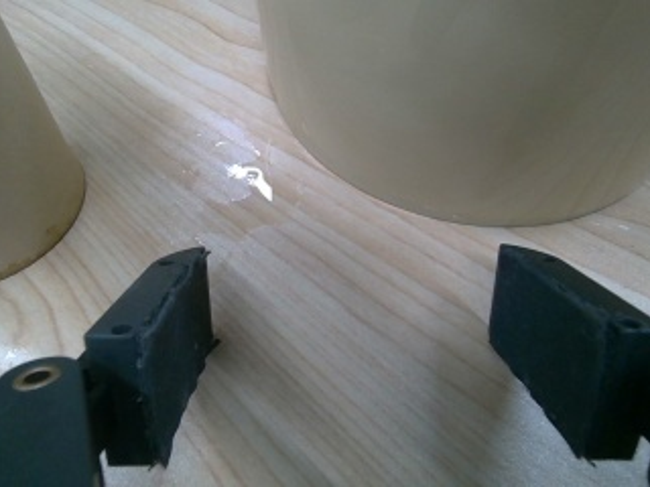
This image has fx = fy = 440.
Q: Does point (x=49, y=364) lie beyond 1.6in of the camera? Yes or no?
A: Yes.
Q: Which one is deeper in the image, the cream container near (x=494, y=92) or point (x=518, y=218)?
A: Point (x=518, y=218) lies farther out.
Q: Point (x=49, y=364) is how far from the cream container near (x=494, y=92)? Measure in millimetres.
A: It comes to 88mm.
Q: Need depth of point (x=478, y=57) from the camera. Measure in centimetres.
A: Around 8.1cm.
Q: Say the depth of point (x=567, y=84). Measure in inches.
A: It's 3.3in away.
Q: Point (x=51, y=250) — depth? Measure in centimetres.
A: I'd estimate 11.6cm.
